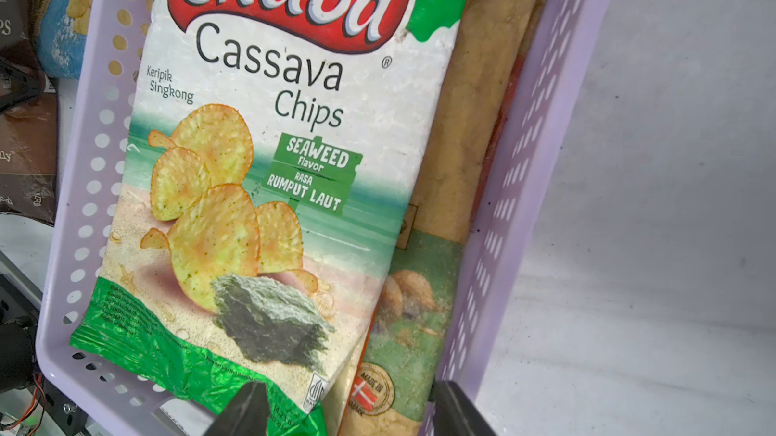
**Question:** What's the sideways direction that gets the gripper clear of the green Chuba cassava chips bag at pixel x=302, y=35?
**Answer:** Right

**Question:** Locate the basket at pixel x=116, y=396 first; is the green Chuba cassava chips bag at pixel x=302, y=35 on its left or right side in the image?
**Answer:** Right

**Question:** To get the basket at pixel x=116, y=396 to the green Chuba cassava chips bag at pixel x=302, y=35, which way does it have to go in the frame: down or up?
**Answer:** Up

